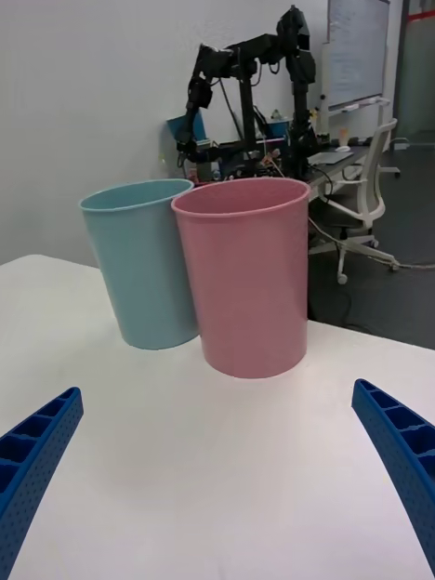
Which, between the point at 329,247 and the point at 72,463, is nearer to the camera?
the point at 72,463

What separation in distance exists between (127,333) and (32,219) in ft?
3.99

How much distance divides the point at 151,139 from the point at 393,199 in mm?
2801

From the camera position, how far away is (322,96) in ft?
9.82

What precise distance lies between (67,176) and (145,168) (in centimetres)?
48.0

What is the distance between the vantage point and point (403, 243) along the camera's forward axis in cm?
274.9

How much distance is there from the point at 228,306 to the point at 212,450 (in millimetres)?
157

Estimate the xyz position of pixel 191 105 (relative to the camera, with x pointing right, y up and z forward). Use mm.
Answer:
(-76, 532, 1046)

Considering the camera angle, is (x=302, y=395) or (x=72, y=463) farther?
(x=302, y=395)

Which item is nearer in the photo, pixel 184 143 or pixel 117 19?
pixel 184 143

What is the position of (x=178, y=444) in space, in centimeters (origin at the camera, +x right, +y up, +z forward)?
(-4.2, -16.8, 39.4)

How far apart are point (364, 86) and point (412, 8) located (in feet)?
10.06

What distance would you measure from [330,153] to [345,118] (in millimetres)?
1573

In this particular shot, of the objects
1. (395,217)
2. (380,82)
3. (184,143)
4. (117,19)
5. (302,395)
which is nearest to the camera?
(302,395)

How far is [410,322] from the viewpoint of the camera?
73.63 inches

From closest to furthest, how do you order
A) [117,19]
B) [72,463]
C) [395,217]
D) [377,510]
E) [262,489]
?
[377,510], [262,489], [72,463], [117,19], [395,217]

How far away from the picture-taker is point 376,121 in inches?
178.33

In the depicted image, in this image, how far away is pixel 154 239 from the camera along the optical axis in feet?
1.55

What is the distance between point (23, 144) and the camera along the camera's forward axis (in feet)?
4.73

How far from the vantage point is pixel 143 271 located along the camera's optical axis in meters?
0.49

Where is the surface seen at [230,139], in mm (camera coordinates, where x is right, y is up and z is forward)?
(93, 1031, 2504)

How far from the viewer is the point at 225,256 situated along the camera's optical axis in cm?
39.1

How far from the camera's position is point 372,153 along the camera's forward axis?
2.04 m
